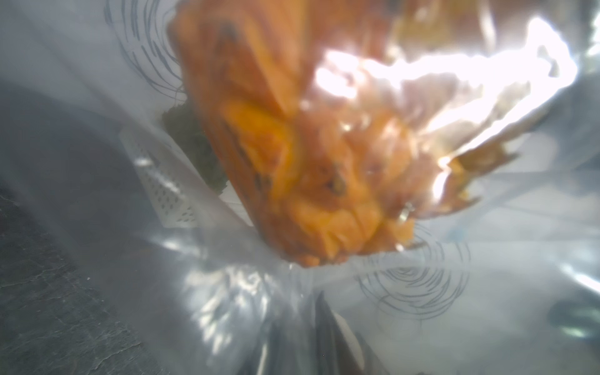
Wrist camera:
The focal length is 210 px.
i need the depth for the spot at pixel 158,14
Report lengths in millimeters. 419 mm
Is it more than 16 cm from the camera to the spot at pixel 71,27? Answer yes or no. yes
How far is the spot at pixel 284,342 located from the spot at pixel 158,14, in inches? 22.8 in
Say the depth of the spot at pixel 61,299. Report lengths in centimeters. 19.7 cm
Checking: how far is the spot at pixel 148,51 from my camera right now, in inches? 17.7 in
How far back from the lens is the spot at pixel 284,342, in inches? 3.1 in
